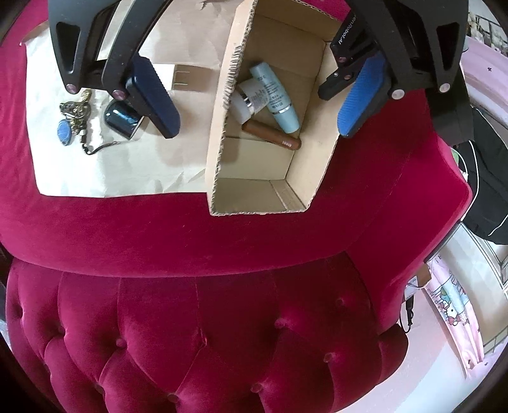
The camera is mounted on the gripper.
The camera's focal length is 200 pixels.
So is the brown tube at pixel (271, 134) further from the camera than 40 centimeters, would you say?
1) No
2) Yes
1
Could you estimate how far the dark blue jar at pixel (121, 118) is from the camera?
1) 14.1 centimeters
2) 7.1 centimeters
1
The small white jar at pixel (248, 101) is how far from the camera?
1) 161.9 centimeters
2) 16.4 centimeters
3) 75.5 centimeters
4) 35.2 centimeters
2
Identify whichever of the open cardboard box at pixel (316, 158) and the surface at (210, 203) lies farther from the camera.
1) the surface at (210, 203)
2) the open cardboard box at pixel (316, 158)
2
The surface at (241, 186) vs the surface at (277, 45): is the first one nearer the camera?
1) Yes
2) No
2
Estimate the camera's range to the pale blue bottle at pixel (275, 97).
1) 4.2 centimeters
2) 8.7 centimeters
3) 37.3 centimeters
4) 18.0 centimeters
4
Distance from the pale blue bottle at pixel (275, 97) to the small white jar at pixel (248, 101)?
3.3 centimeters
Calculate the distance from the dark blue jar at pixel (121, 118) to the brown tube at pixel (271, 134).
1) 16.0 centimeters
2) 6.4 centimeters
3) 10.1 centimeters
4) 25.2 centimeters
1
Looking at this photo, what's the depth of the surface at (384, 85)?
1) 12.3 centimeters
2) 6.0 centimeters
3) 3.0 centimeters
2
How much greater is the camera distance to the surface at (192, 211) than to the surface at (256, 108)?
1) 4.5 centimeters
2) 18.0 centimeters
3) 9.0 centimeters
3
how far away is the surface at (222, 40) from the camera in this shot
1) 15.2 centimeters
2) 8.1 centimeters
1
